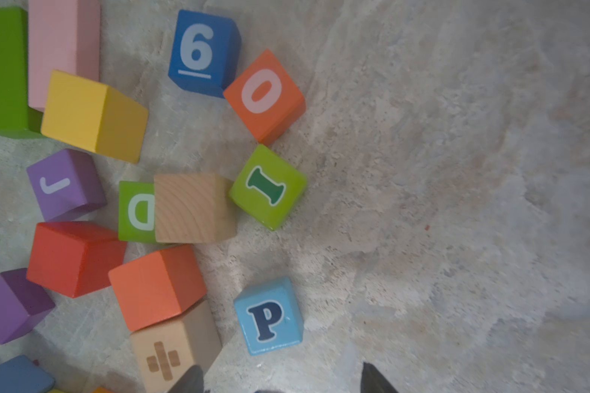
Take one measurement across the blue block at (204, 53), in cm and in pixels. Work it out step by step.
True size ≈ 3.1 cm
Edge pixels: (172, 48), (237, 59)
Apparent size = √((237 − 172)² + (59 − 48)²) = 66 px
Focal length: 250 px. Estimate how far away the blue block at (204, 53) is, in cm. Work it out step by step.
Distance = focal length × true size ÷ apparent size = 250 × 3.1 ÷ 66 = 11.7 cm
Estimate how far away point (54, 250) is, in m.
0.124
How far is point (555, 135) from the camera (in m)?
0.115
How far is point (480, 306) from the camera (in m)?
0.125
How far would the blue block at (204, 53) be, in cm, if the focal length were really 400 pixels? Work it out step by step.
Distance = focal length × true size ÷ apparent size = 400 × 3.1 ÷ 66 = 18.8 cm
